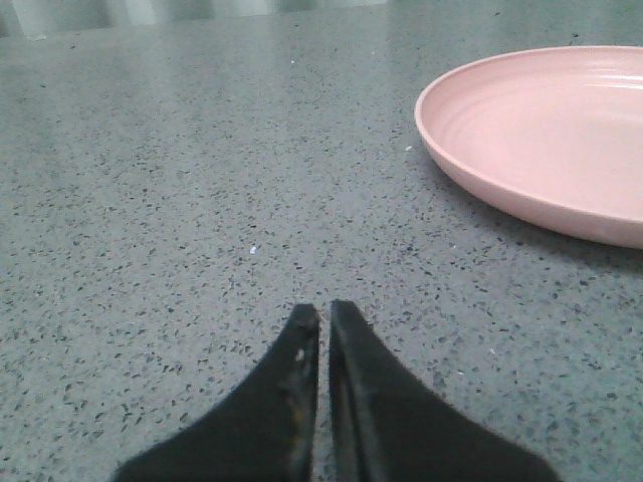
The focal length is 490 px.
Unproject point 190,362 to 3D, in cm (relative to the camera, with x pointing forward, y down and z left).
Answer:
(17.1, 4.9, 4.5)

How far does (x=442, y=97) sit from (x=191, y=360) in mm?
213

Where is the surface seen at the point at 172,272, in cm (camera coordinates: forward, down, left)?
(21.2, 2.2, 6.4)

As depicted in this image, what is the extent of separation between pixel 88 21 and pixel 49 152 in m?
0.405

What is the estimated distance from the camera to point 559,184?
9.58 inches

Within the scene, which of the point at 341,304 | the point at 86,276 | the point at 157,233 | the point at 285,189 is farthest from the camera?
the point at 285,189

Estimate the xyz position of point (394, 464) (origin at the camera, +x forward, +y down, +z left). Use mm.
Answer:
(52, 25, -8)

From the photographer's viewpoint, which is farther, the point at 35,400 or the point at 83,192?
the point at 83,192

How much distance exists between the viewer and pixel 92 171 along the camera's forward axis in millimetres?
297

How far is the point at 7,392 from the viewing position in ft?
0.547

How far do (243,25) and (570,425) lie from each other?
550mm

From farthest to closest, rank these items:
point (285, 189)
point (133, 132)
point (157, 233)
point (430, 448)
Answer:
point (133, 132) → point (285, 189) → point (157, 233) → point (430, 448)

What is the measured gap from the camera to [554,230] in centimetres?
20.4

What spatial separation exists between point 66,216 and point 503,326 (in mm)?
215

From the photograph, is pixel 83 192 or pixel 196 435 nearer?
pixel 196 435

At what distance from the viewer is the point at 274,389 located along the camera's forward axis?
2.92 inches

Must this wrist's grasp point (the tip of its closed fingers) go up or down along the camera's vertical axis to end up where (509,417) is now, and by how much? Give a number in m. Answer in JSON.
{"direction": "down", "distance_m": 0.024}

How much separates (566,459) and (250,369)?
9.7 centimetres

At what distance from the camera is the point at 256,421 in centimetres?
6.4

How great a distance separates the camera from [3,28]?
643mm

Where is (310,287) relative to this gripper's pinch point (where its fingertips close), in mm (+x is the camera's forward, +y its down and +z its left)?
(82, -6, 4)

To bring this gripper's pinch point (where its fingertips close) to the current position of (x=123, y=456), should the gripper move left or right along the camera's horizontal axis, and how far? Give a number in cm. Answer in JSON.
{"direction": "left", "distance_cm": 5.7}

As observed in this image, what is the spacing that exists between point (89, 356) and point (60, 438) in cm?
3.1

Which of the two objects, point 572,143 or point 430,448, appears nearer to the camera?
point 430,448

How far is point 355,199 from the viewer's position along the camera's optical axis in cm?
25.0

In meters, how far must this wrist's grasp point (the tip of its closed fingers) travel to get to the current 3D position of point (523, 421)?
0.070

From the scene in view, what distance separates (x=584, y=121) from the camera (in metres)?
0.294
